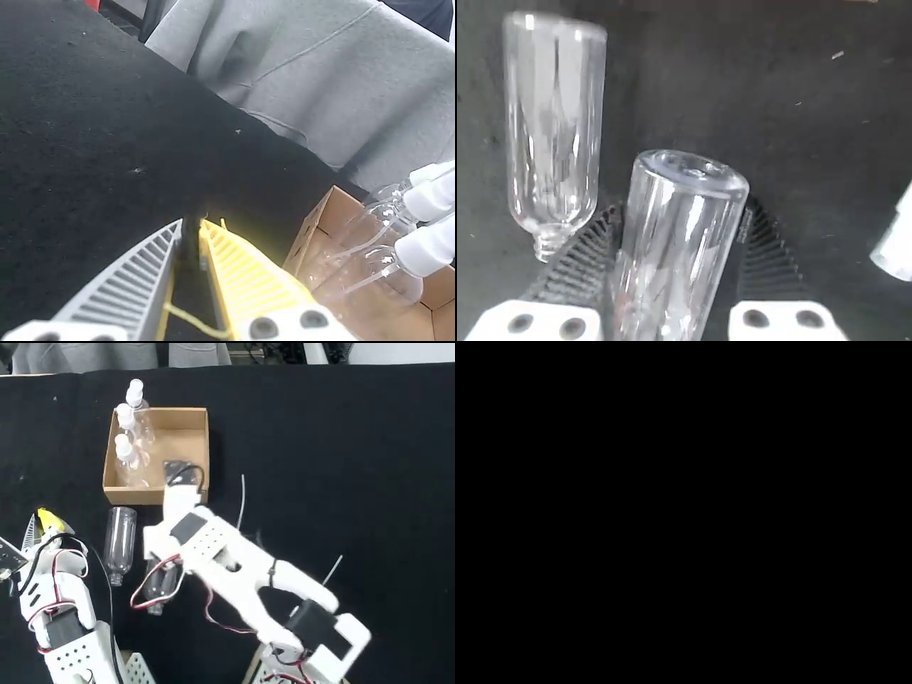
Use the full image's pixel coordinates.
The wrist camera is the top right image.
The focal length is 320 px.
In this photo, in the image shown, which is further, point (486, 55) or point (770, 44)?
point (486, 55)

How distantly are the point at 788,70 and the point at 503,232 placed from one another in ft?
0.62

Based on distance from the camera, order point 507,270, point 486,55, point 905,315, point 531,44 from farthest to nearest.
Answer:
point 507,270 → point 486,55 → point 905,315 → point 531,44

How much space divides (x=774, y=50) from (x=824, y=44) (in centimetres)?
2.0

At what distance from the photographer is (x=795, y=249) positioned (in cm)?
15.8

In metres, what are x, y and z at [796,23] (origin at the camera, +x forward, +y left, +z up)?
(0.134, -0.048, 0.059)

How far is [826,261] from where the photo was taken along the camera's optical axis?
0.510 feet

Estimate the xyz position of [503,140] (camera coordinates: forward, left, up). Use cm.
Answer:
(18.6, 10.2, 1.6)

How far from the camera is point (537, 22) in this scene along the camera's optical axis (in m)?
0.13

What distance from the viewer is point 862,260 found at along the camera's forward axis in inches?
5.95

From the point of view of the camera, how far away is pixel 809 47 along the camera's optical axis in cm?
13.5

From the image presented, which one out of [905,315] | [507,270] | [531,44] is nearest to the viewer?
[531,44]

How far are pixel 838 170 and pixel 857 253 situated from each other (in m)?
0.04

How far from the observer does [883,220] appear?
14.4 centimetres

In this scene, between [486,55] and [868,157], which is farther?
[486,55]

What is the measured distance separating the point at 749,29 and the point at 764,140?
0.05m

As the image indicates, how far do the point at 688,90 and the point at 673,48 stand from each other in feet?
0.07

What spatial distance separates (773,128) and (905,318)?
0.364 ft

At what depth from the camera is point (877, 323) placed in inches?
6.17

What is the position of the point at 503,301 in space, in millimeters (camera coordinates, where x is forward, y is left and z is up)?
(218, 120, -90)

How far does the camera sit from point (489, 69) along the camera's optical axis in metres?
0.18

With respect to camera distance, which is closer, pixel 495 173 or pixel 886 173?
pixel 886 173

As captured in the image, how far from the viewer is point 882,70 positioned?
0.13 meters
